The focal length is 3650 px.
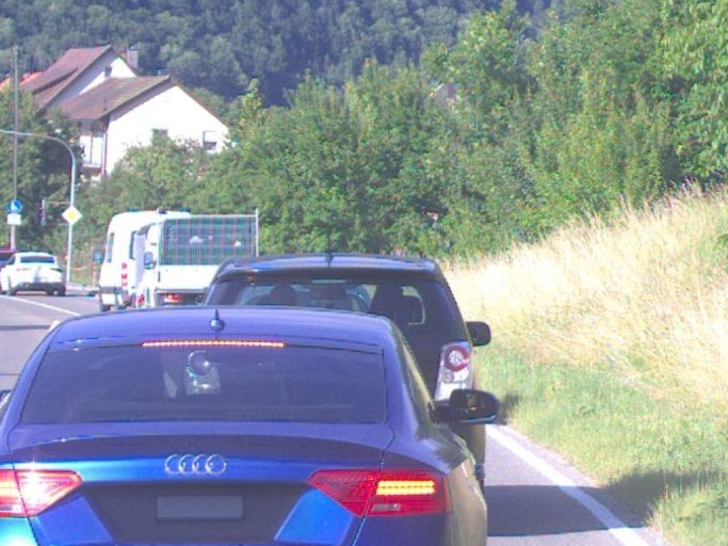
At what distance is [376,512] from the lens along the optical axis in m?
11.3

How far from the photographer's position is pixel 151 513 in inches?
440

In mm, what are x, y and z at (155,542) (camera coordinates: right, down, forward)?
(-638, 818, 11217)

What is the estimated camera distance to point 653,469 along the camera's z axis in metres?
25.9

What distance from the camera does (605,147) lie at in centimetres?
7129

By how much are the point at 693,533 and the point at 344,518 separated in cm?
1024

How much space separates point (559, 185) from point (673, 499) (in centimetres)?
5346

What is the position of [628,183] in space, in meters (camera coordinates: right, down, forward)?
(5.09, -1.71, 70.14)

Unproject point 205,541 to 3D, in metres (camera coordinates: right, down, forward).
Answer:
(-0.49, 0.82, 11.23)

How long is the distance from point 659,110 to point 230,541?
60.0 metres

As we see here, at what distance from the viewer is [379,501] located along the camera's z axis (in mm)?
11183

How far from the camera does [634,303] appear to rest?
154ft

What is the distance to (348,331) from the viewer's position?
12374 mm

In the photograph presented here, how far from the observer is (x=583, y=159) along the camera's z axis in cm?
7469

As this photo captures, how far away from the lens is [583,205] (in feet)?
243
